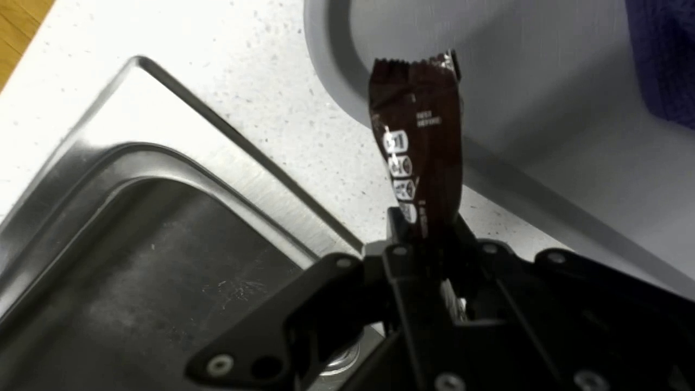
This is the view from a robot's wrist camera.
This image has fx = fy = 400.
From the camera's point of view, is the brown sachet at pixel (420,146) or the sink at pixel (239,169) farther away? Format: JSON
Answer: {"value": "sink"}
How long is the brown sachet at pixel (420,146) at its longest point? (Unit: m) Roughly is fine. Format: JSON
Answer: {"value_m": 0.06}
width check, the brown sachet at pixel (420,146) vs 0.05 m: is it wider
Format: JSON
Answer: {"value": false}
